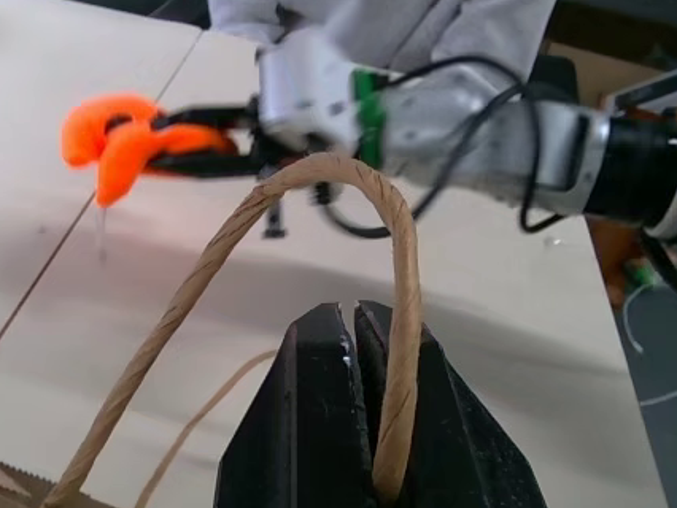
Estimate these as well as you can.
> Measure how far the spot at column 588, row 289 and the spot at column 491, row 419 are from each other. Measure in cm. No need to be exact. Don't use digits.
forty-five centimetres
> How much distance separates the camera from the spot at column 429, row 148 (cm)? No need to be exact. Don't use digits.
thirty-four centimetres
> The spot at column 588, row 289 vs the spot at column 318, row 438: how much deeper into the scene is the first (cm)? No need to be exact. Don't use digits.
forty-three centimetres
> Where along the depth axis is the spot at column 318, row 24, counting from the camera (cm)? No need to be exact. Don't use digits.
ninety-one centimetres
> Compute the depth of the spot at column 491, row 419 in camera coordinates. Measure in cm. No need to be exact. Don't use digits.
seven centimetres
